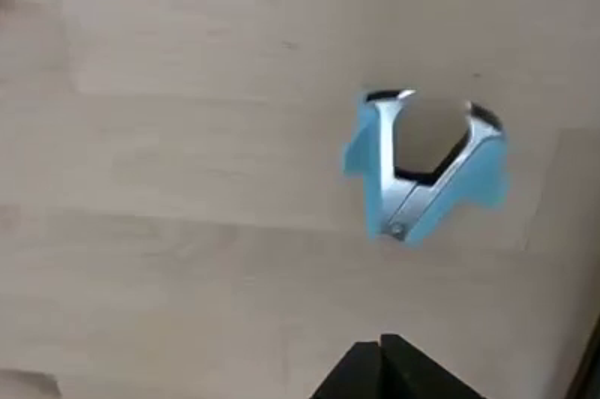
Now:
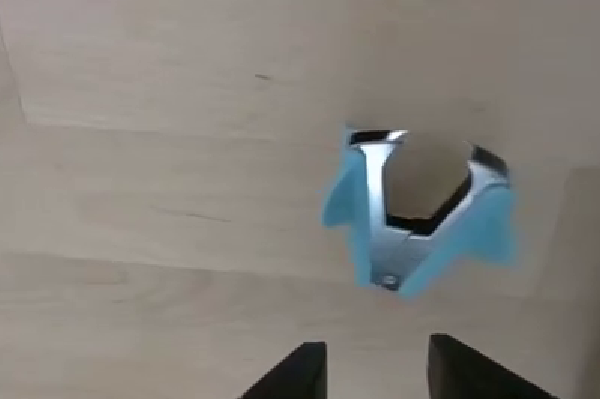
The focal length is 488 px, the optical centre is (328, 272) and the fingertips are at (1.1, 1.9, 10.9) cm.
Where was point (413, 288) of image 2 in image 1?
[418, 238]
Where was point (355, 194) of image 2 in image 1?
[369, 147]
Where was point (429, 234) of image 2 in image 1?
[433, 185]
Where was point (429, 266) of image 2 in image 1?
[432, 214]
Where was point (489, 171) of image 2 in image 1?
[486, 125]
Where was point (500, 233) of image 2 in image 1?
[494, 180]
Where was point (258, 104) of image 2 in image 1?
[285, 69]
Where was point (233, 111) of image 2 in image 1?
[262, 77]
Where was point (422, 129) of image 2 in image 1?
[427, 92]
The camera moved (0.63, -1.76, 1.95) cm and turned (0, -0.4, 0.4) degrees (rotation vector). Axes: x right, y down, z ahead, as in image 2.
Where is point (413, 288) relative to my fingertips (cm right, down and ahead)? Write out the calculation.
Match in image 1: (418, 238)
Lens distortion: small
Corrected for the turn = (418, 238) rotated by (0, 0.4, -0.4) degrees = (421, 237)
Parallax in y = 237 - 288 = -51 px
Pixels from centre = 237 - 272 = -35 px
Depth = (focal length · move down - pixels from centre · move ahead) / parallax = (488 · (-1.76) - (-35) · 1.95) / (-51) = (-858.88 - (-68.25)) / (-51) = -790.63 / (-51) = 15.5 cm
Right of the camera = (x - centre x) · depth / focal length = (413 - 328) · 15.5 / 488 = 2.7 cm
Down from the camera = (y - centre y) · depth / focal length = (288 - 272) · 15.5 / 488 = 0.5 cm
Offset = (right, down, depth) - fingertips = (2.7, 0.5, 15.5) - (1.1, 1.9, 10.9) = (1.6, -1.4, 4.6) cm
Is that point where the fingertips would close? no
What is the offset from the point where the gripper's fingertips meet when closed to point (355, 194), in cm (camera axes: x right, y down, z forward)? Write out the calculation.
Match in image 1: (369, 147)
Lens distortion: small
Corrected for the turn = (369, 147) rotated by (0, 0.4, -0.4) degrees = (372, 147)
Parallax in y = 147 - 194 = -47 px
Pixels from centre = 147 - 272 = -125 px
Depth = (focal length · move down - pixels from centre · move ahead) / parallax = (488 · (-1.76) - (-125) · 1.95) / (-47) = (-858.88 - (-243.75)) / (-47) = -615.13 / (-47) = 13.1 cm
Right of the camera = (x - centre x) · depth / focal length = (355 - 328) · 13.1 / 488 = 0.7 cm
Down from the camera = (y - centre y) · depth / focal length = (194 - 272) · 13.1 / 488 = -2.1 cm
Offset = (right, down, depth) - fingertips = (0.7, -2.1, 13.1) - (1.1, 1.9, 10.9) = (-0.4, -4.0, 2.2) cm
Is that point where the fingertips would close? no
